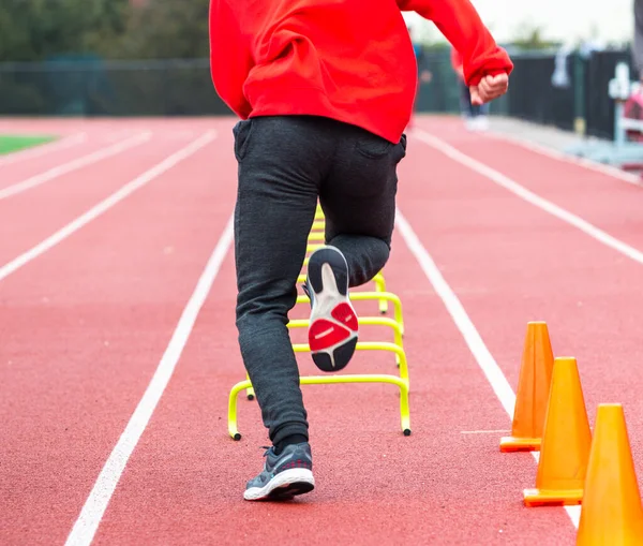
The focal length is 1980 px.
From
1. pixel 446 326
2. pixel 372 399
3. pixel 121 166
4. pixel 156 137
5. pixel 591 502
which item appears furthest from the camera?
pixel 156 137

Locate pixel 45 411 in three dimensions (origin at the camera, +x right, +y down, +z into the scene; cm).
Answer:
(-128, 64, 915)

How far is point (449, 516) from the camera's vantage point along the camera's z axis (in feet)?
21.0

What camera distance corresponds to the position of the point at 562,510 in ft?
21.0

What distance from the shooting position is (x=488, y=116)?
64.2m

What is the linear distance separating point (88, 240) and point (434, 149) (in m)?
21.8

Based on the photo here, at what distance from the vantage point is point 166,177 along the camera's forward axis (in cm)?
3227

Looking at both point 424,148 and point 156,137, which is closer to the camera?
point 424,148

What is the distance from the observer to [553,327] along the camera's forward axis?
11898 millimetres

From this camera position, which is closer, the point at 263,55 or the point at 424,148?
the point at 263,55

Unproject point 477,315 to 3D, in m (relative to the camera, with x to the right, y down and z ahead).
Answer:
(1.00, 0.27, 12.64)

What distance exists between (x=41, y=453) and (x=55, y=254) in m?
10.4

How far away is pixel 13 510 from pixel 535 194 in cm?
1944

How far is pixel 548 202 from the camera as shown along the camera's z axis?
2404 cm

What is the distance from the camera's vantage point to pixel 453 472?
23.7 feet

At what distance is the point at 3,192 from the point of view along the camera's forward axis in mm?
29328

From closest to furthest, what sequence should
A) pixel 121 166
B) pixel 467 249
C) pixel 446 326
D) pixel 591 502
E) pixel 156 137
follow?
pixel 591 502 < pixel 446 326 < pixel 467 249 < pixel 121 166 < pixel 156 137

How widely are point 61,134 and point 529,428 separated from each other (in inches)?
2050

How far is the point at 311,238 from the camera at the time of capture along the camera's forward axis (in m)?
14.0

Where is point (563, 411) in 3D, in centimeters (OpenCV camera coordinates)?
(81, 46, 659)

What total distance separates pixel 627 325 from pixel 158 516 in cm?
603

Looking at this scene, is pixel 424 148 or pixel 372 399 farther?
pixel 424 148

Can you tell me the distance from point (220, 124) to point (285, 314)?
5919cm
